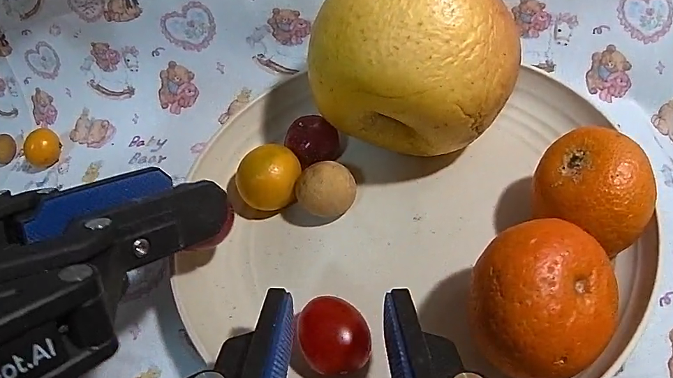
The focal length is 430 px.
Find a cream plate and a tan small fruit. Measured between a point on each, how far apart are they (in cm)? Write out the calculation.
Cream plate: pixel (422, 219), depth ≈ 17.6 cm
Tan small fruit: pixel (324, 187), depth ≈ 17.2 cm
Gap in the image plane ≈ 4.2 cm
Depth gap = 17.6 - 17.2 = 0.4 cm
Straight-line distance = √(gap in the image plane² + depth gap²) = √(4.2² + 0.4²) = 4.2 cm
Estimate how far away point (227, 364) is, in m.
0.085
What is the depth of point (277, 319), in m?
0.100
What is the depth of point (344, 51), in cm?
15.1
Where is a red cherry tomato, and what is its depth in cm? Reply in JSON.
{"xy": [332, 332], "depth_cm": 13.0}
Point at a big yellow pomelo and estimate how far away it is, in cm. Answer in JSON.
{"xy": [414, 49], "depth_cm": 14.0}
